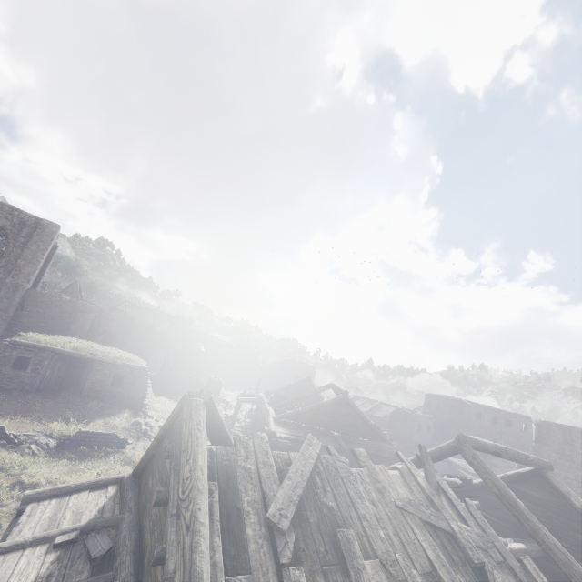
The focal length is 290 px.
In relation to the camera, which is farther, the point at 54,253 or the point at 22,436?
the point at 54,253

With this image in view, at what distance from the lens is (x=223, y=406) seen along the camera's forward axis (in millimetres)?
38844

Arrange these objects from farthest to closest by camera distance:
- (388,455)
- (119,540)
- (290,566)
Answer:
1. (388,455)
2. (119,540)
3. (290,566)

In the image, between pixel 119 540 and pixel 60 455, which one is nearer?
pixel 119 540

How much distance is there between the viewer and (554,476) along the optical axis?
36.6 ft

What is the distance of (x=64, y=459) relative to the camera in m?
13.8

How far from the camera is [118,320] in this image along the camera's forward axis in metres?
28.4

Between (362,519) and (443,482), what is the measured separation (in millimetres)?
3475

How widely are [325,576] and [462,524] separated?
4115 millimetres

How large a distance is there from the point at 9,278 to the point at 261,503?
29555 millimetres

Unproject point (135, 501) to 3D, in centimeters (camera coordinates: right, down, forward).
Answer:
(-402, 546, 755)

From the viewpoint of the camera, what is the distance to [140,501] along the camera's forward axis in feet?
24.0

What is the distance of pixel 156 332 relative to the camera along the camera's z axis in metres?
30.5

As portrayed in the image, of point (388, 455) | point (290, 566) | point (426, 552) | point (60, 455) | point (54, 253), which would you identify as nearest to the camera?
point (290, 566)

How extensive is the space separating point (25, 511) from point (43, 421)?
1110 cm

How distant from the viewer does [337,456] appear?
6.78m

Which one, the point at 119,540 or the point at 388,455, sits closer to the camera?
the point at 119,540

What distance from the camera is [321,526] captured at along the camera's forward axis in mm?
5086

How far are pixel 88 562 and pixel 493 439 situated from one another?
52.6 meters

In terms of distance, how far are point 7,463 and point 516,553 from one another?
1963cm

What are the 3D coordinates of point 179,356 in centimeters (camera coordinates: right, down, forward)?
(-1203, 702, 3142)

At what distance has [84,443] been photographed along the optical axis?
590 inches

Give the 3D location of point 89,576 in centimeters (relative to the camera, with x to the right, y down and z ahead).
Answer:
(-363, 514, 525)
